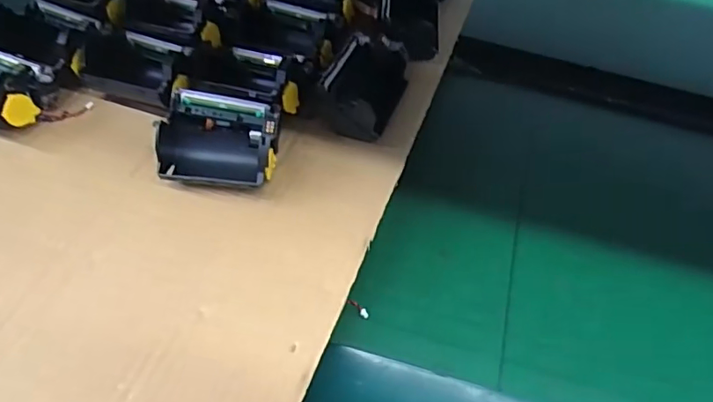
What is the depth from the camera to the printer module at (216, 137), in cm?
33.8
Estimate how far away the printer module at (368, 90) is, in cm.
37.7
